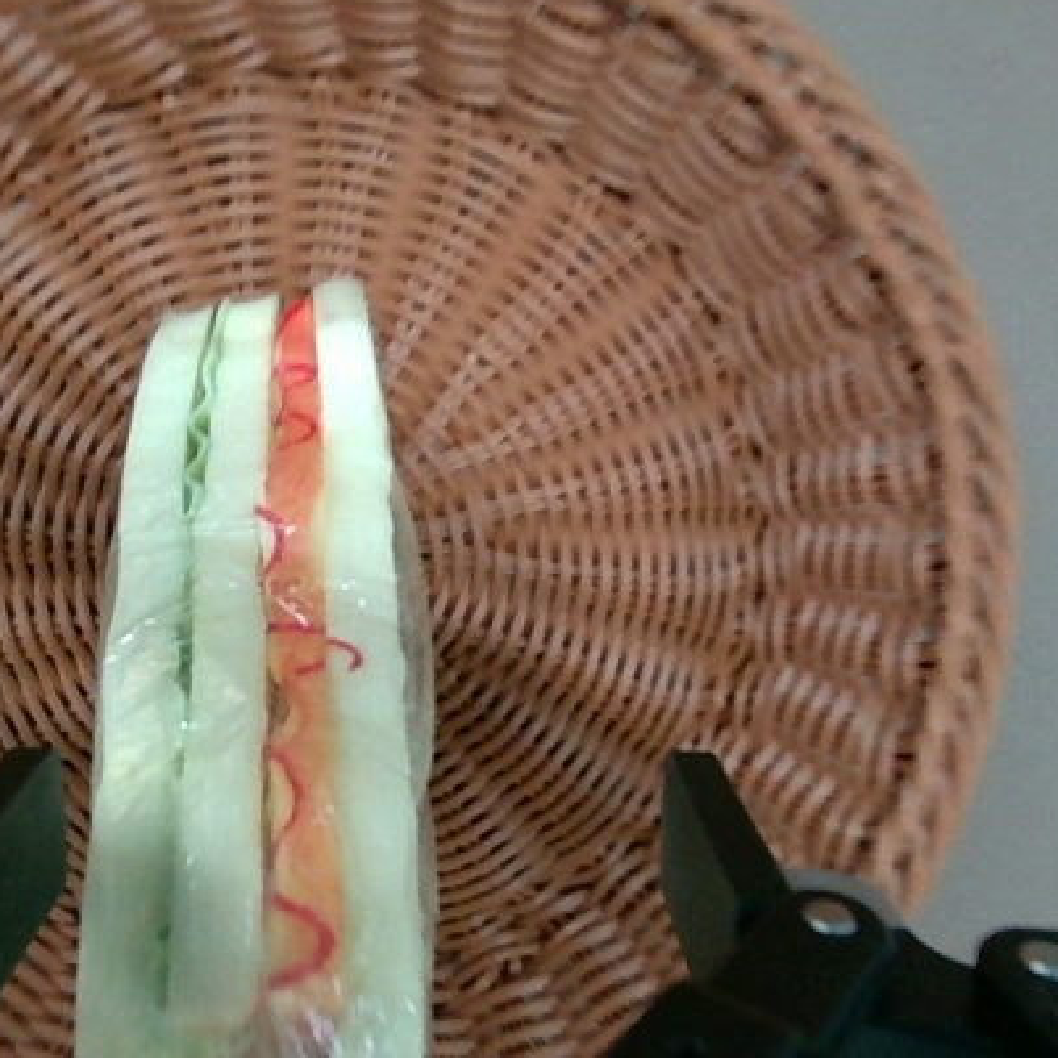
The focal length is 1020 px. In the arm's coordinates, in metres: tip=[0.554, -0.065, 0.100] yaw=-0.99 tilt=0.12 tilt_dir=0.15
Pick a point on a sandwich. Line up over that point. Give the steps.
Sandwich: pixel (267, 690)
Where the gripper would land: (370, 766)
Gap right in the image ≈ -0.015 m
Gap up in the image ≈ 0.013 m
Image right, in the arm's axes = (cos(yaw), sin(yaw)) = (cos(-0.99), sin(-0.99)) = (0.549, -0.836)
Image up, in the arm's axes = (-sin(yaw), cos(yaw)) = (0.836, 0.549)
Move = gap right · image right + gap up · image up = -0.015 · (0.549, -0.836) + 0.013 · (0.836, 0.549) = (0.003, 0.020) m
Goal = tip + move = (0.554, -0.065) + (0.003, 0.020) = (0.557, -0.045) m
Length of the move = √(0.003² + 0.020²) = 0.02022 m
Lined up to begin with (within 0.02 m)? 0.02022 ≥ 0.02, so no
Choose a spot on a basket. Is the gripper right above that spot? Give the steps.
Basket: pixel (885, 325)
Where the gripper would land: (370, 766)
Gap right in the image ≈ 0.104 m
Gap up in the image ≈ 0.073 m
Image right, in the arm's axes = (cos(yaw), sin(yaw)) = (cos(-0.99), sin(-0.99)) = (0.549, -0.836)
Image up, in the arm's axes = (-sin(yaw), cos(yaw)) = (0.836, 0.549)
Move = gap right · image right + gap up · image up = 0.104 · (0.549, -0.836) + 0.073 · (0.836, 0.549) = (0.118, -0.047) m
Goal = tip + move = (0.554, -0.065) + (0.118, -0.047) = (0.672, -0.112) m
Length of the move = √(0.118² + (-0.047)²) = 0.127 m
Lined up (within 0.02 m)? 0.127 ≥ 0.02, so no
